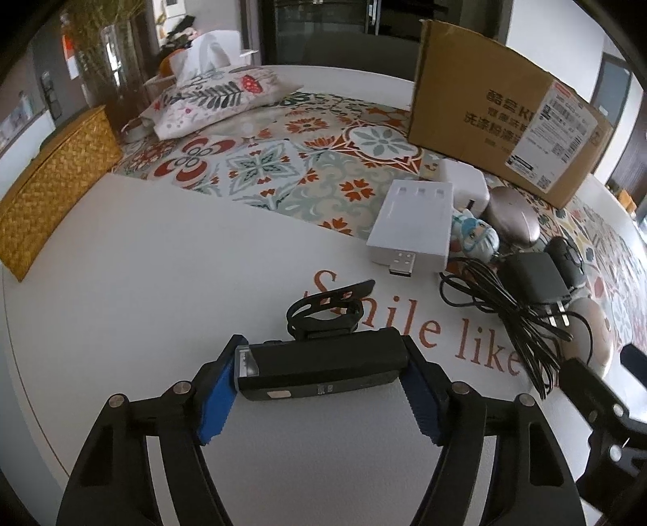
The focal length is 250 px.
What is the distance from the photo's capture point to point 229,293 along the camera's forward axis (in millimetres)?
140

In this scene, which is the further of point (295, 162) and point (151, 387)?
point (295, 162)

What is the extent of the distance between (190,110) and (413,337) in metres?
0.336

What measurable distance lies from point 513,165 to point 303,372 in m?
0.286

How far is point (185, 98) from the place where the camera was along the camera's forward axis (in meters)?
0.219

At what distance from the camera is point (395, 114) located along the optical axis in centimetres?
29.0

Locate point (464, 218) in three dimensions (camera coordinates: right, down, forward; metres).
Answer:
(0.095, -0.038, 0.143)

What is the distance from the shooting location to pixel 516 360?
0.374 feet

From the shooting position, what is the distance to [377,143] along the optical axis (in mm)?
234

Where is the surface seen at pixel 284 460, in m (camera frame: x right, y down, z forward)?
(-0.018, 0.088, 0.094)

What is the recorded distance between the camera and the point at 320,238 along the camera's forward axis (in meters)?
0.161

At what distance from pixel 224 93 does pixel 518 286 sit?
14.64 inches

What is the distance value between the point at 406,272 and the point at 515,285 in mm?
75

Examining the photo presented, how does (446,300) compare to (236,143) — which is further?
(236,143)

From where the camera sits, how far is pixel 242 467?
3.57 inches

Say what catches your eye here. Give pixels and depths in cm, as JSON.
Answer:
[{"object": "black bar-shaped light", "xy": [319, 370], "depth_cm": 9.0}]

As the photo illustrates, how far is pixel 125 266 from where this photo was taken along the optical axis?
0.498 feet

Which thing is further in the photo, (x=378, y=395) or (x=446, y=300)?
(x=446, y=300)
